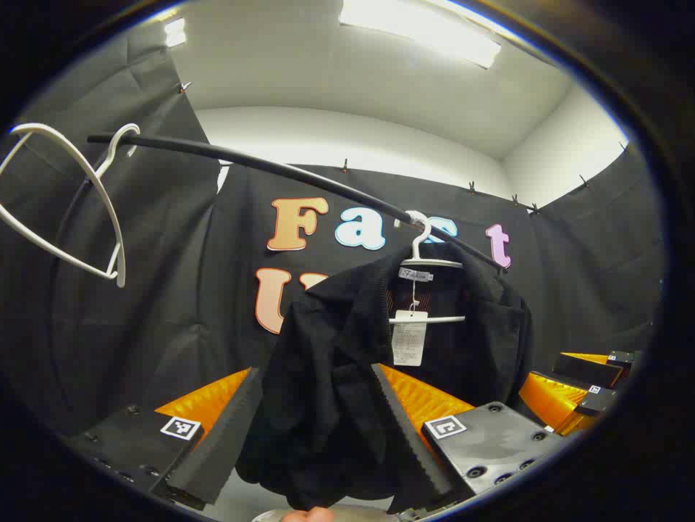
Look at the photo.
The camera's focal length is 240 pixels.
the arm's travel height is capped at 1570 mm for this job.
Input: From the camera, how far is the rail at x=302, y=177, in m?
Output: 0.27
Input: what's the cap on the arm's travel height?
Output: 1570 mm
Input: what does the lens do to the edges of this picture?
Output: dark, rounded fisheye edges
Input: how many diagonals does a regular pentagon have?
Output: a regular pentagon has five diagonals.
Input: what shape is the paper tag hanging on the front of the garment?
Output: it's a roughly rectangular tag.
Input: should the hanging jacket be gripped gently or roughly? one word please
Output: gently
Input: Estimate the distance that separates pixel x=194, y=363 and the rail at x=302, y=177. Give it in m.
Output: 0.92
